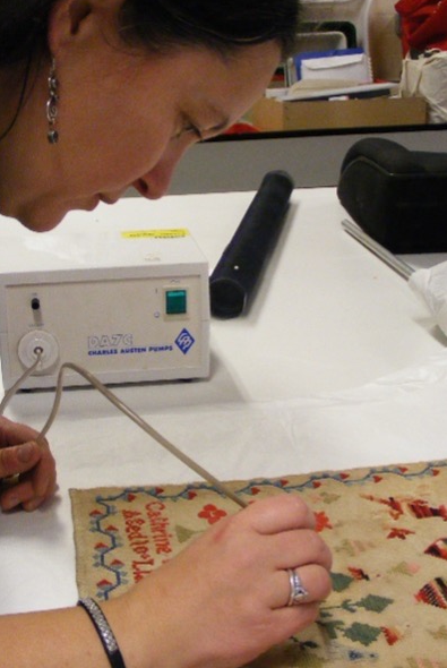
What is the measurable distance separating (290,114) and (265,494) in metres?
2.08

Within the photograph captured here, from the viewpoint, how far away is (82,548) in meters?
0.75

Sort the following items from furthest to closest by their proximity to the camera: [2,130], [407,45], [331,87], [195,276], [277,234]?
[407,45], [331,87], [277,234], [195,276], [2,130]

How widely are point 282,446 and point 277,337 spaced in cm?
31

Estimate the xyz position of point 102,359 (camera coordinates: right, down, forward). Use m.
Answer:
(-0.14, 0.03, 1.04)

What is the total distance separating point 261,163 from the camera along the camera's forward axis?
8.86ft

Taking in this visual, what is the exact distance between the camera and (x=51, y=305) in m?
1.01

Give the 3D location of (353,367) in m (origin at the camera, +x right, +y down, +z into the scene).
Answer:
(0.16, 0.04, 1.10)

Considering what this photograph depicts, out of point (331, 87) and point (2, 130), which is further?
point (331, 87)

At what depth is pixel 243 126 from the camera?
2.79 m

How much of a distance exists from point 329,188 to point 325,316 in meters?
0.70

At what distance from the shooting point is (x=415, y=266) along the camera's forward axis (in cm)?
142

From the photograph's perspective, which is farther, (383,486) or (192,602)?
(383,486)

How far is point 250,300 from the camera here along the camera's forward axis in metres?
1.31

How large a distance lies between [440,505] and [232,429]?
0.24m

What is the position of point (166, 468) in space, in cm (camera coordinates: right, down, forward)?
(-6, 13, 88)

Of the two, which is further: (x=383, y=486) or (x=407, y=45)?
(x=407, y=45)

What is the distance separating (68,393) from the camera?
3.46 feet

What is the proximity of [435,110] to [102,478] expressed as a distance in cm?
223

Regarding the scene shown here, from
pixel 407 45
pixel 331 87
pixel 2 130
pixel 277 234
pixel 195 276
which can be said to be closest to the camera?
pixel 2 130

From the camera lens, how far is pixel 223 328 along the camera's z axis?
4.05 feet

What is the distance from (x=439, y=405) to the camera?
0.98 metres

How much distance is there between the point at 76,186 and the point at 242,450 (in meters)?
0.32
